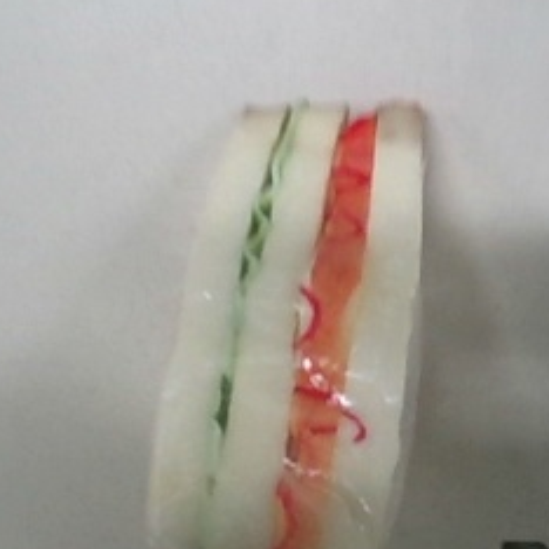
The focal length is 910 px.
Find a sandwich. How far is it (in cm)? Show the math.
Pixel: (287, 442)
Edge pixels: (154, 441), (401, 473)
Apparent span = sqrt((401 - 154)^2 + (473 - 441)^2) = 249 px
Physical span: about 4.5 cm
Depth = focal length * physical span / apparent span = 910 * 4.5 / 249 = 16.4 cm
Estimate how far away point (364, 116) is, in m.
0.229
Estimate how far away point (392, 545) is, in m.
0.257
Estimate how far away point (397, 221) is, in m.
0.189
